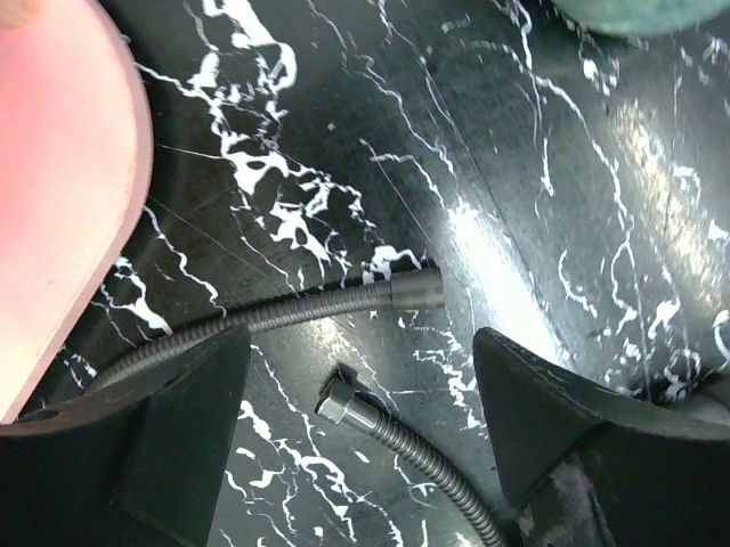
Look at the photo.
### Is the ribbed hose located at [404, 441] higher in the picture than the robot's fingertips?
No.

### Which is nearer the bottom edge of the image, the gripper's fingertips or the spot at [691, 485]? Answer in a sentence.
The spot at [691, 485] is nearer the bottom of the image than the gripper's fingertips.

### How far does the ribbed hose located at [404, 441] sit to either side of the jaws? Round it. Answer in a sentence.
The off-center distance of the ribbed hose located at [404, 441] from the gripper centerline is 2cm right.

